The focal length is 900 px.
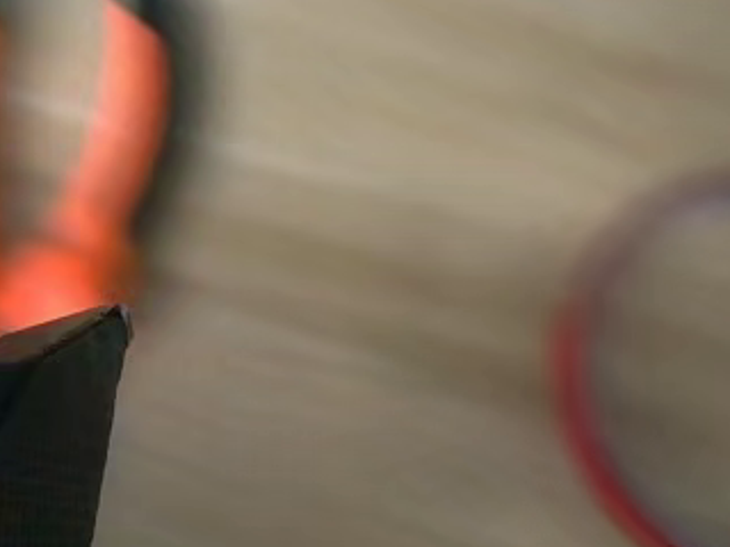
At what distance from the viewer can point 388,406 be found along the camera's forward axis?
0.192 metres

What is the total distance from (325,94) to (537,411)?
86mm

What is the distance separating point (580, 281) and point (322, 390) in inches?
2.49

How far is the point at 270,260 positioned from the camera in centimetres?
19.8

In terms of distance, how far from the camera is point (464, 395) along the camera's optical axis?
194mm

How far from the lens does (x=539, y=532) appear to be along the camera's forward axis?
18.7cm

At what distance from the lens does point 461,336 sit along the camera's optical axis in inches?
7.78

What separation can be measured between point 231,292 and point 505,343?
0.199ft

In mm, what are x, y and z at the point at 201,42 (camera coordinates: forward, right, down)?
(210, -38, -54)

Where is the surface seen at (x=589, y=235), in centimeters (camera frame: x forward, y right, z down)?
(20.7, 5.2, -0.9)

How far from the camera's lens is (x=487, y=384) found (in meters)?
0.195

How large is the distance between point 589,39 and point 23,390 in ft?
0.589

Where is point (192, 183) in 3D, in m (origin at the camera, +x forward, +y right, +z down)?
(0.201, -0.038, -0.020)

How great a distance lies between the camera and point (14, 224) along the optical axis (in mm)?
191

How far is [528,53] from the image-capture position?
21.7cm

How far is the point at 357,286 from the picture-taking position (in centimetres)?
19.8

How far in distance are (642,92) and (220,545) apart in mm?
143

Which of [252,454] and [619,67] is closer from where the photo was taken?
[252,454]

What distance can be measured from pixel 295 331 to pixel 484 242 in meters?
0.047
